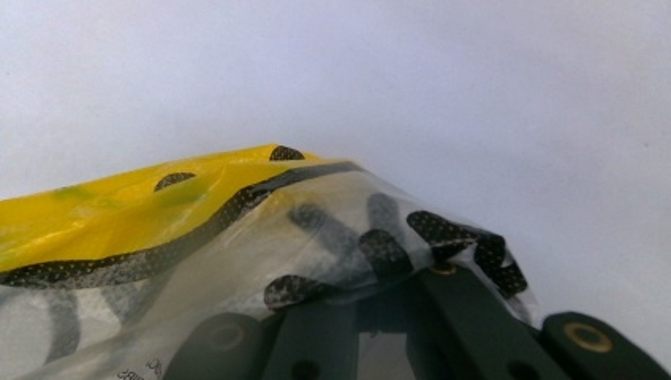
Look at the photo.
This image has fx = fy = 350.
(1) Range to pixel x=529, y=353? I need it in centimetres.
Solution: 4.8 cm
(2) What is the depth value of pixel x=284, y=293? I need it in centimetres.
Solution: 6.5 cm
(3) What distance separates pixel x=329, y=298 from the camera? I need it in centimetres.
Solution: 6.3 cm
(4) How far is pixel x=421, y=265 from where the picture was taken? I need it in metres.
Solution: 0.071 m
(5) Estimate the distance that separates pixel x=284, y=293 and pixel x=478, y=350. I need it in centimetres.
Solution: 3.5 cm
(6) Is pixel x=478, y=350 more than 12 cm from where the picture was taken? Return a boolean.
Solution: false
